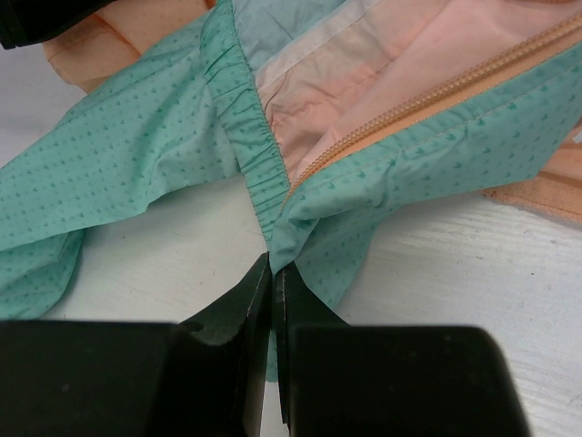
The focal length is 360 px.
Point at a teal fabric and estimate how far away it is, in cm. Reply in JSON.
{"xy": [146, 137], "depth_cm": 17.6}
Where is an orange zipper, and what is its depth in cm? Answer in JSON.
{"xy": [530, 54], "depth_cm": 10.8}
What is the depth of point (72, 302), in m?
0.237
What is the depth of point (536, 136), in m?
0.114
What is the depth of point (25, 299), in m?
0.217
